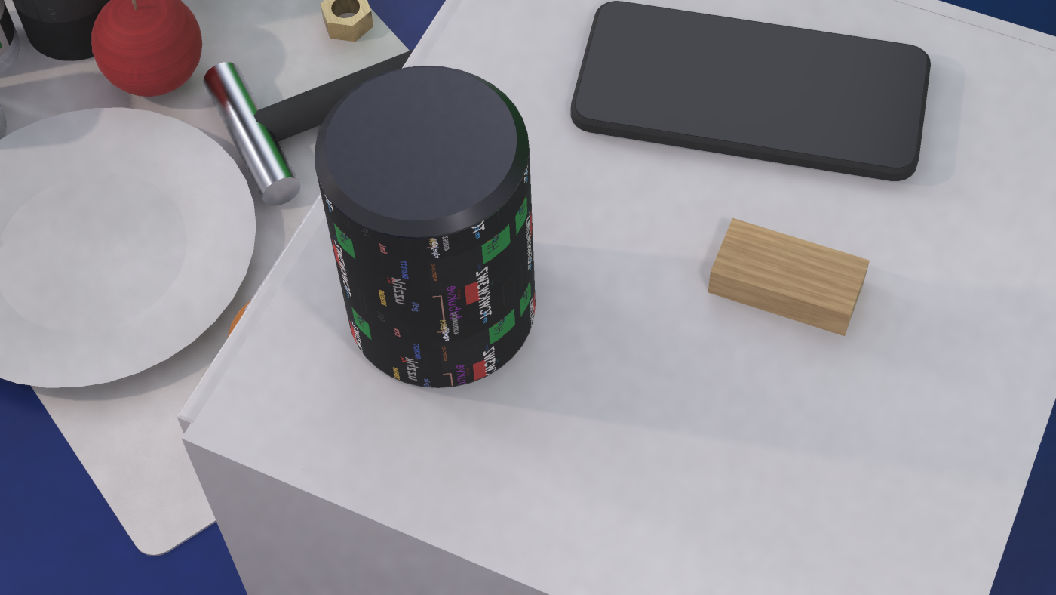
Please give distance of the nut near <348, 25> from the plate near <114, 244>.
22.6 centimetres.
How far does the nut near <348, 25> lie from the point of view of this shot?
118.0 centimetres.
depth check: the can near <431, 223> vs the phone near <753, 90>, which is farther
The phone.
What is the distance between the camera and the surface at <124, 118>?
114.4 centimetres.
What's the camera depth reading for the surface at <494, 522>?
62.2 centimetres.
